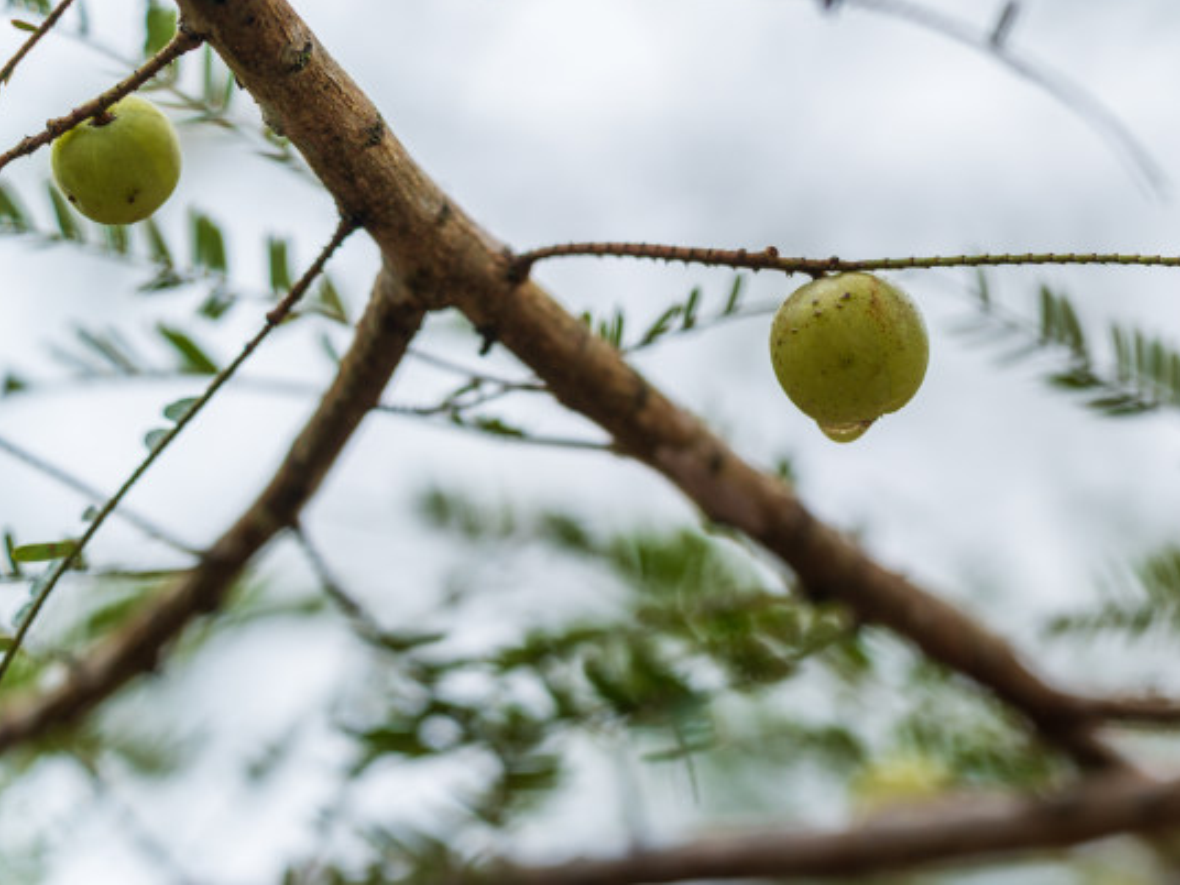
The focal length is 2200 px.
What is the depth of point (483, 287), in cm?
34.4
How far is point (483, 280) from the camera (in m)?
0.344
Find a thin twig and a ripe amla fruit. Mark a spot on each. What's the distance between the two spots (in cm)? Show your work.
Thin twig: pixel (1013, 260), depth ~ 29.4 cm
Ripe amla fruit: pixel (848, 351), depth ~ 32.1 cm
Offset in the image plane ~ 2.6 cm
Depth offset = 32.1 - 29.4 = 2.7 cm
Straight-line distance = sqrt(offset in the image plane**2 + depth offset**2) = sqrt(2.6**2 + 2.7**2) = 3.7 cm
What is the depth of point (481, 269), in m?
0.342
